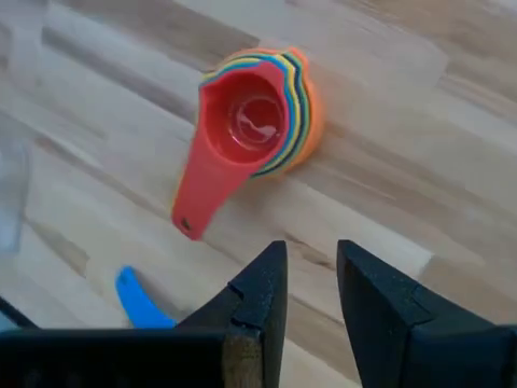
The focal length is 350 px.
Q: Lateral shift needed to align the end effector with the red cup near (243, 123)?
A) left by 0.038 meters
B) right by 0.038 meters
A: A
Q: Figure out if the end effector must move up or down in its own image frame to point at the red cup near (243, 123).
A) down
B) up
A: B
Q: Along the approach direction, how far must the gripper still advance to reach the red cup near (243, 123)?
A) 0.222 meters
B) 0.146 meters
C) 0.336 meters
A: B
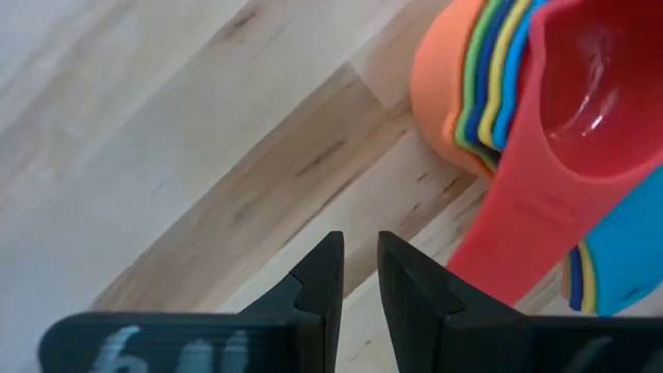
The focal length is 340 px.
Q: Lateral shift needed to align the end effector with the red handle near (509, 238)?
A) left by 0.049 meters
B) right by 0.049 meters
A: B
Q: Figure out if the end effector must move up or down in its own image frame to point at the orange cup near (445, 84).
A) down
B) up
A: B
Q: Along the approach direction, how far must the gripper still advance to reach the orange cup near (445, 84)?
A) 0.021 meters
B) 0.005 meters
C) 0.010 meters
A: A
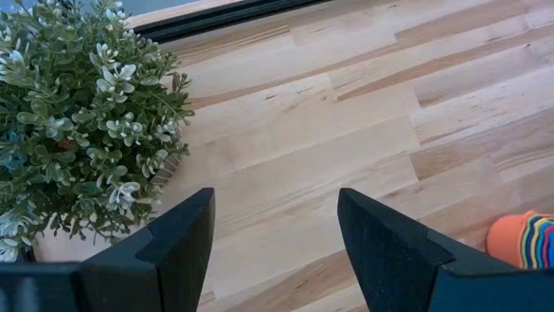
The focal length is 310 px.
Q: Lateral shift needed to align the end effector with the plant near (52, 127)?
A) left by 0.112 meters
B) right by 0.112 meters
A: A
Q: Figure out if the end effector must move up or down in its own image frame to point at the plant near (52, 127).
A) down
B) up
A: B
Q: Along the approach direction, how far must the gripper still advance to reach the plant near (52, 127)?
A) 0.053 meters
B) 0.083 meters
A: A
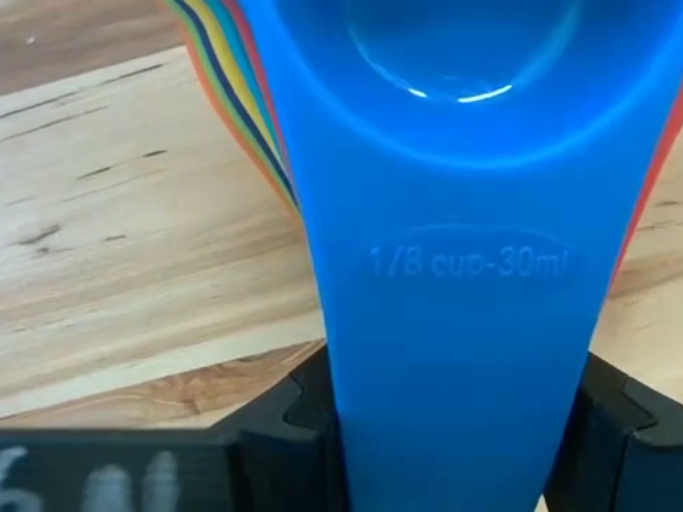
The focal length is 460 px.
Q: Figure out if the end effector must move up or down in its own image frame to point at the blue top handle near (456, 327).
A) up
B) down
A: A
